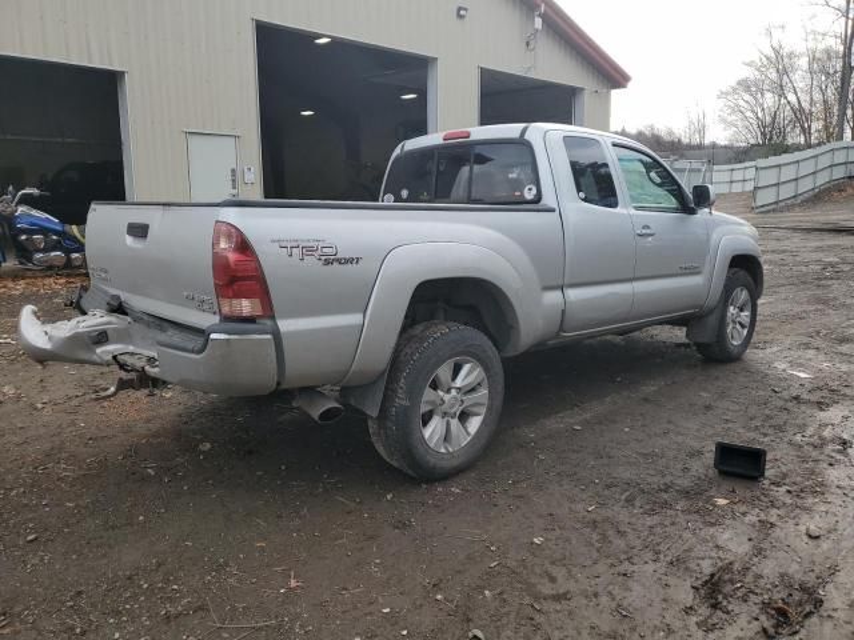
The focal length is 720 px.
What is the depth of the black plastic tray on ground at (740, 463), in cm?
402.7
